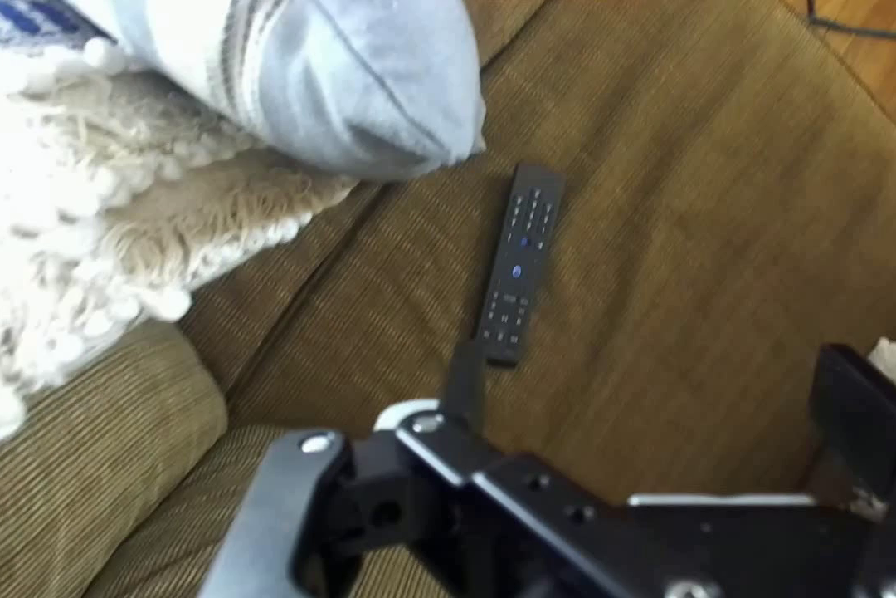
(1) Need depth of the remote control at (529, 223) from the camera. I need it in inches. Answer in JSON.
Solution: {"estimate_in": 20.8}
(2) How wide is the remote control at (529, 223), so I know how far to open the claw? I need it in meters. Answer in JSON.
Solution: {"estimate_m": 0.044}
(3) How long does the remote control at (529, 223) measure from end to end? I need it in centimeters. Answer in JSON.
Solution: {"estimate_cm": 17.6}
